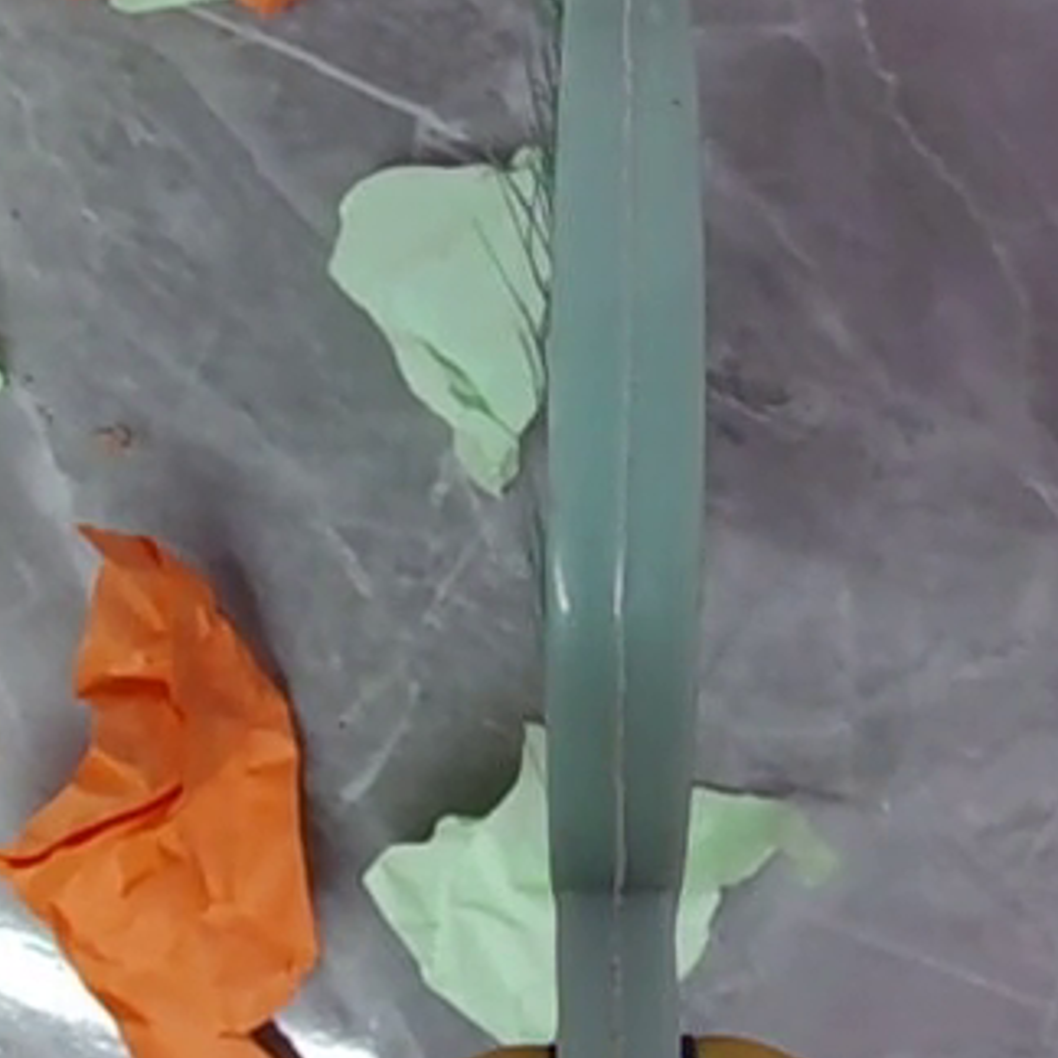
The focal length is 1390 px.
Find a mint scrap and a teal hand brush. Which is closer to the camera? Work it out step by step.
Mint scrap: pixel (452, 279), depth ≈ 23.6 cm
Teal hand brush: pixel (618, 393), depth ≈ 8.1 cm
Comparison: 8.1 < 23.6
Answer: teal hand brush
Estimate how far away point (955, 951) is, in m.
0.269
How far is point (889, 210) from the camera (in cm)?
27.0
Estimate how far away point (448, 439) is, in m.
0.253
